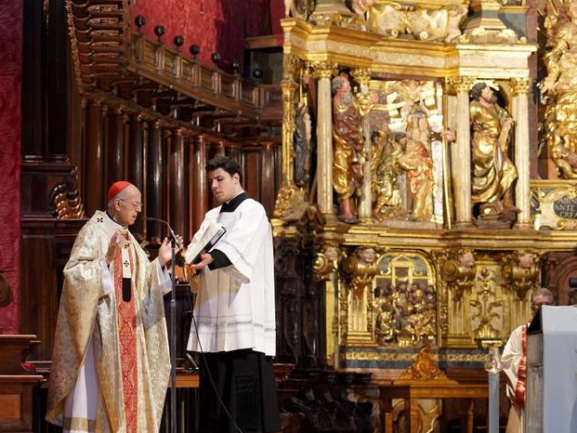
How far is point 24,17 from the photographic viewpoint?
1251 centimetres

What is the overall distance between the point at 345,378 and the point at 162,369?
767 centimetres

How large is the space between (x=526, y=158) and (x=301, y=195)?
3.20 m

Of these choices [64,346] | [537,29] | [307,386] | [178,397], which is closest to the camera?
[64,346]

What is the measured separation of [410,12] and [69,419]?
10707 millimetres

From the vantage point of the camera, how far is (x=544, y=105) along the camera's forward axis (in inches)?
755

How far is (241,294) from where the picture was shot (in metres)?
9.00

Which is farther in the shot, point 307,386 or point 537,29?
point 537,29

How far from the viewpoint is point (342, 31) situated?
17581mm

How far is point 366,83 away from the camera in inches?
713

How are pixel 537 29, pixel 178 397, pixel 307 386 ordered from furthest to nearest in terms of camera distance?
pixel 537 29
pixel 307 386
pixel 178 397

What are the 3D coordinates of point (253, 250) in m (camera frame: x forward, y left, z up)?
(8.97, 0.21, -0.20)

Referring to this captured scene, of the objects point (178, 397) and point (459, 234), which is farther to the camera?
point (459, 234)

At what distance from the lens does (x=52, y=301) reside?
1215 centimetres

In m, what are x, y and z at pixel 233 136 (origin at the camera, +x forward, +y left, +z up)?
(17.86, 0.65, 0.95)

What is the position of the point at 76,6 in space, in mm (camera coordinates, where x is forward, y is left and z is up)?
(11485, 1602, 1591)

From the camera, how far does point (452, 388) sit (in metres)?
16.2

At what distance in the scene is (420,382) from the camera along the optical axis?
16179mm

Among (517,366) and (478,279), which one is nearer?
(517,366)

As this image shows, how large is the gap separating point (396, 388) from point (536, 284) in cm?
301

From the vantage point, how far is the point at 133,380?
9110mm

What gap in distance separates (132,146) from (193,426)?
4501 millimetres

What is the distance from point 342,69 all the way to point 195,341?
9331 mm
